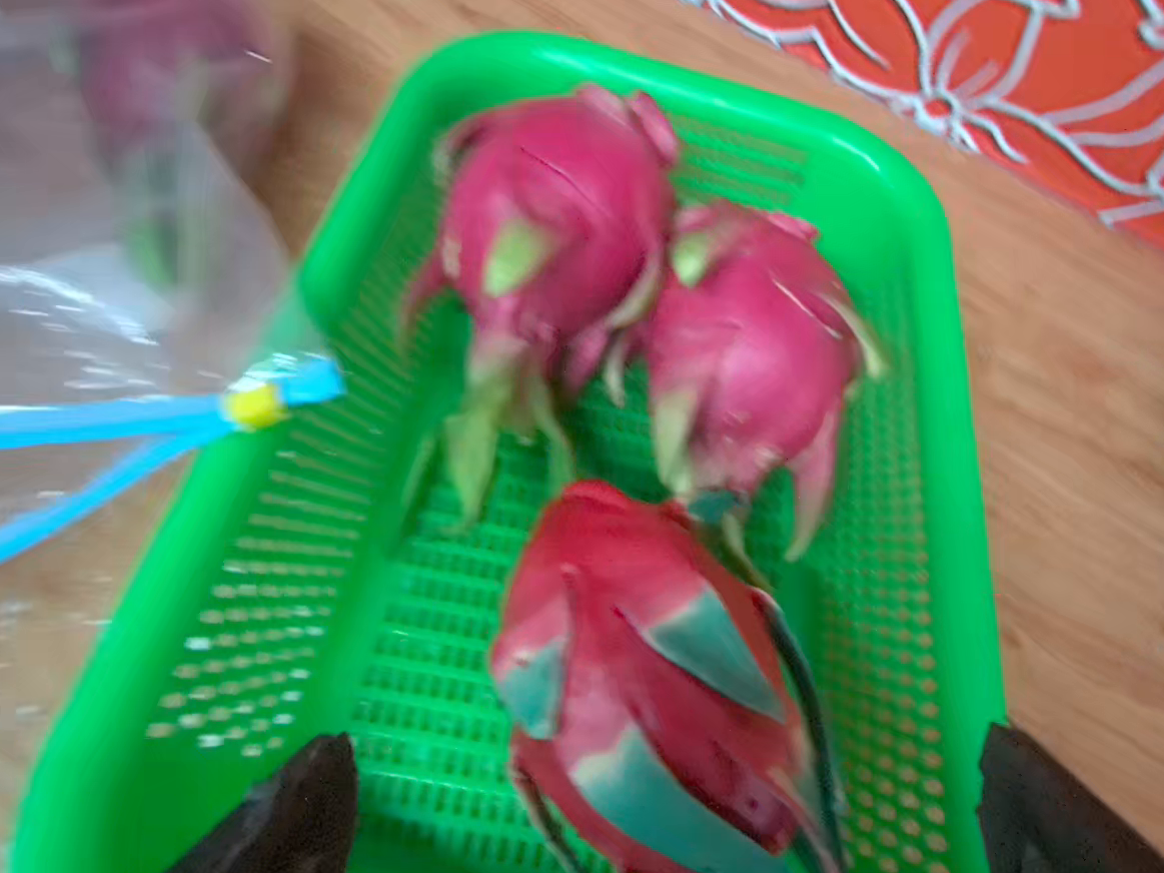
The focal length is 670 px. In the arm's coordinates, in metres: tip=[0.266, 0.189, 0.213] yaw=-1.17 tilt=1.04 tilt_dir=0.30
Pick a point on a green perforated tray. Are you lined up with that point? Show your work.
Green perforated tray: at (311, 608)
Spot straight below the gripper: (607, 808)
Gap right in the picture ≈ -0.109 m
Gap up in the picture ≈ 0.063 m
Picture right, in the arm's axes = (cos(yaw), sin(yaw)) = (cos(-1.17), sin(-1.17)) = (0.390, -0.921)
Picture up, in the arm's axes = (-sin(yaw), cos(yaw)) = (0.921, 0.390)
Move = gap right × picture right + gap up × picture up = -0.109 × (0.390, -0.921) + 0.063 × (0.921, 0.390) = (0.016, 0.125) m
Goal = tip + move = (0.266, 0.189) + (0.016, 0.125) = (0.282, 0.314) m
Distance to move = √(0.016² + 0.125²) = 0.126 m
Lined up (within 0.02 m)? 0.126 ≥ 0.02, so no
